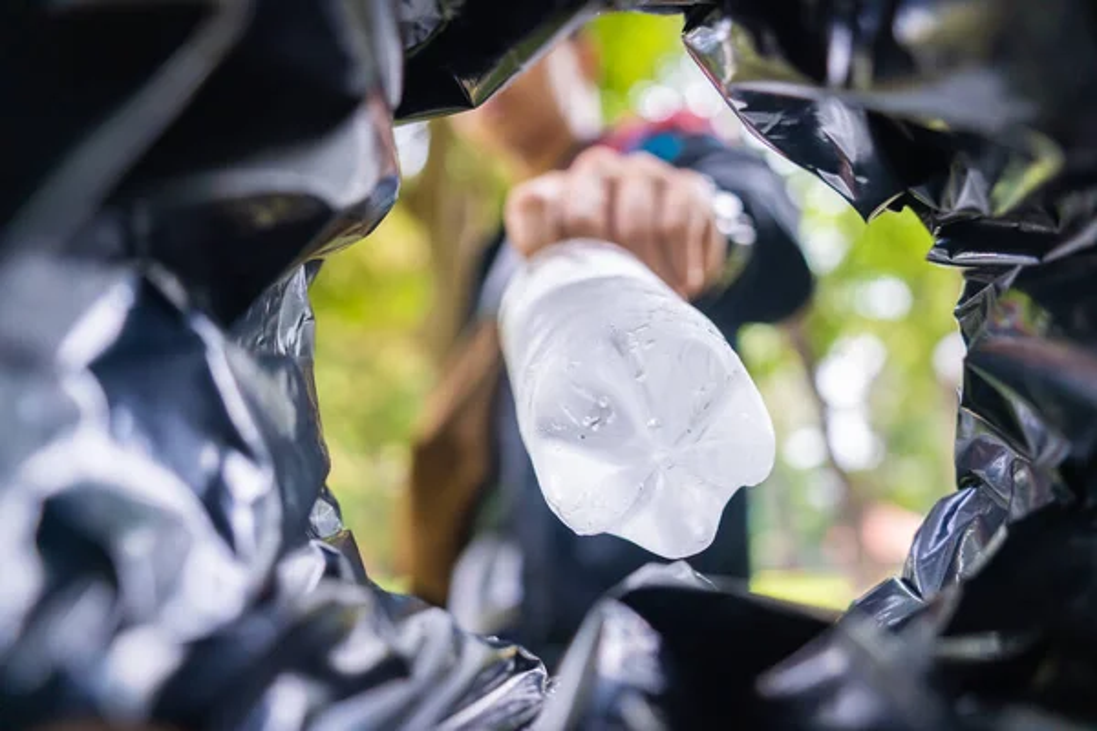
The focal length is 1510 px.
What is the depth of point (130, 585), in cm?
29.6
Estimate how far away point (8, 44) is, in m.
0.30
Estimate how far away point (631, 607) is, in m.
0.31
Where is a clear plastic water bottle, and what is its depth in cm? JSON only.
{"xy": [628, 401], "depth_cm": 41.6}
